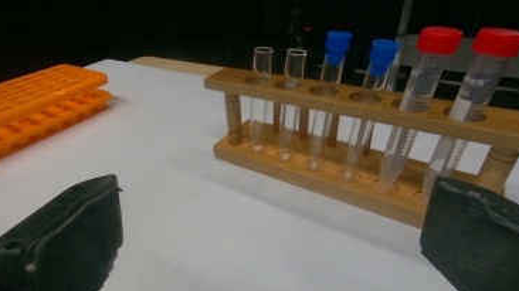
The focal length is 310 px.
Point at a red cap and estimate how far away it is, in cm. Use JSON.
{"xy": [499, 41], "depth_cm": 15.9}
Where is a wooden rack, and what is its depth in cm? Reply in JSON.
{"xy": [508, 131], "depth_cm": 16.9}
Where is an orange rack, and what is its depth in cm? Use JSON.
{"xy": [0, 117], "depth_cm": 34.4}
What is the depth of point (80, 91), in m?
0.406
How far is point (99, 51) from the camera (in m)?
1.255
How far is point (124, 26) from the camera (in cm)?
136.5
